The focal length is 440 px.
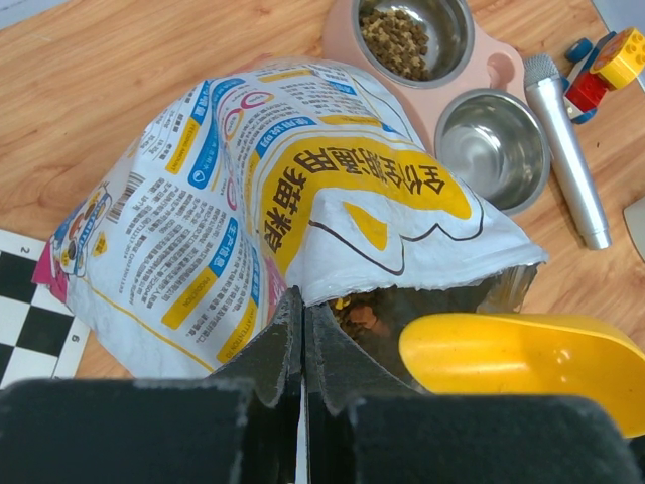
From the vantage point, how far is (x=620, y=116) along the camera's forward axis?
1.863 feet

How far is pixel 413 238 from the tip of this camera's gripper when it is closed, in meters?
0.053

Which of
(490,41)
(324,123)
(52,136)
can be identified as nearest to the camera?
(324,123)

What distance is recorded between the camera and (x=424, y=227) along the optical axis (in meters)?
0.180

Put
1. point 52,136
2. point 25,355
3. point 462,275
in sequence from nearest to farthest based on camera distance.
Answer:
point 462,275 < point 25,355 < point 52,136

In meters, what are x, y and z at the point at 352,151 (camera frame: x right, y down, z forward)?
(0.013, -0.039, 0.189)

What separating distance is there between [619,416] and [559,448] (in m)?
0.223

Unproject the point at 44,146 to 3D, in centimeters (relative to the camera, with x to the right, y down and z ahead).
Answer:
(-25.2, -8.7, 38.5)

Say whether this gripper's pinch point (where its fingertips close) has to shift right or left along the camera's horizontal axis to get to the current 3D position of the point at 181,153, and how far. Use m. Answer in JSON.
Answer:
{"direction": "left", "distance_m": 0.074}

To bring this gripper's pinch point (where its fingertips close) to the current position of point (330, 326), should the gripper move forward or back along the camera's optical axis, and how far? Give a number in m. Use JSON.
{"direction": "back", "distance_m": 0.040}

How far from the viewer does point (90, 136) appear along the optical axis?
0.397 m

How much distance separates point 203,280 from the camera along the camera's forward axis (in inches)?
8.86

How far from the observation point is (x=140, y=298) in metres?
0.239

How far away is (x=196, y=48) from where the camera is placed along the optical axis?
43.2 cm

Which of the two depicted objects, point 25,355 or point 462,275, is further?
point 25,355

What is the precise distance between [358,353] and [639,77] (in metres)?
0.699

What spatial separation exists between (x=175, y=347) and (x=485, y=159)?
1.308ft

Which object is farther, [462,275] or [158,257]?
[158,257]

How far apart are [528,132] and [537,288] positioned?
0.177 m

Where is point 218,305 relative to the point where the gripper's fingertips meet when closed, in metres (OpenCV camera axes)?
(-0.047, 0.013, 0.070)

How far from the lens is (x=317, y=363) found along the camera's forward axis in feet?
0.281

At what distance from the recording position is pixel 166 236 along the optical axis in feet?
0.784

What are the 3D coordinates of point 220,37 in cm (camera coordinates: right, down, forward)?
(-10.4, -20.7, 43.9)

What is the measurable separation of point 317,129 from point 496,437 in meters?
0.179

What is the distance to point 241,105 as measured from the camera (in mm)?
228

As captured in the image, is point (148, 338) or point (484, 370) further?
point (148, 338)

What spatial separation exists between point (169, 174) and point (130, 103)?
211mm
